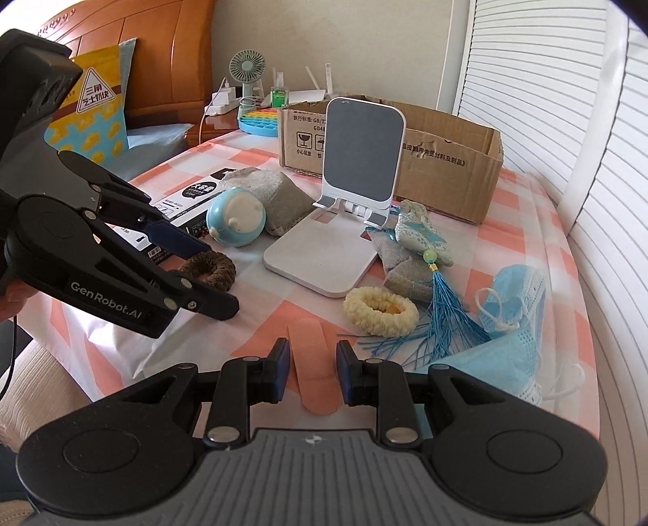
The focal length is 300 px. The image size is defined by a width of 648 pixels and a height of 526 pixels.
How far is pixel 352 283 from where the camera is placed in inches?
8.18

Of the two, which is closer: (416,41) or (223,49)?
(416,41)

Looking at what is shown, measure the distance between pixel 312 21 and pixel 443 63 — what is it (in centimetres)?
48.0

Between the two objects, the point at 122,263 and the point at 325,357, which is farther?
the point at 325,357

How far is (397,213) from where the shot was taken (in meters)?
0.246

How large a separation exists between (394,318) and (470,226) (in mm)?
176

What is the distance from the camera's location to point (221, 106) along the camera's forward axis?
2.595ft

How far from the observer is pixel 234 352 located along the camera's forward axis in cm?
16.7

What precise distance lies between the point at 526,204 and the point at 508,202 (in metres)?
0.040

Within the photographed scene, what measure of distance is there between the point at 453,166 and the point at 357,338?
19.4 cm

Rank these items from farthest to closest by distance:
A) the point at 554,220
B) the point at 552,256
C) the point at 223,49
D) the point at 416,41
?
the point at 223,49, the point at 416,41, the point at 554,220, the point at 552,256

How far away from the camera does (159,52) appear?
689 mm

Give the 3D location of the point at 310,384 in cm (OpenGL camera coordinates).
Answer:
(-0.1, -5.7, -15.3)

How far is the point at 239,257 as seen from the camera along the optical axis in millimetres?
231

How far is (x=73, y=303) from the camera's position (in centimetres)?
9.1

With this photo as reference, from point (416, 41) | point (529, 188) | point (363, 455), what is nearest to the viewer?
point (363, 455)

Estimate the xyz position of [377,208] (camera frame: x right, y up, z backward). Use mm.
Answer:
(54, 56, -243)

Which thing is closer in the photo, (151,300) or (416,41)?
(151,300)

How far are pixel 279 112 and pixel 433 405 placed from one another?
1.102 feet

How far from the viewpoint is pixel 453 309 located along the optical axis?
0.588ft

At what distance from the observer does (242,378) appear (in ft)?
0.270

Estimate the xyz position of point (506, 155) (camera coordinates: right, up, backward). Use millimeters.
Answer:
(461, 287, -567)

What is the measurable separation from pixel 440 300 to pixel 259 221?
0.469 feet
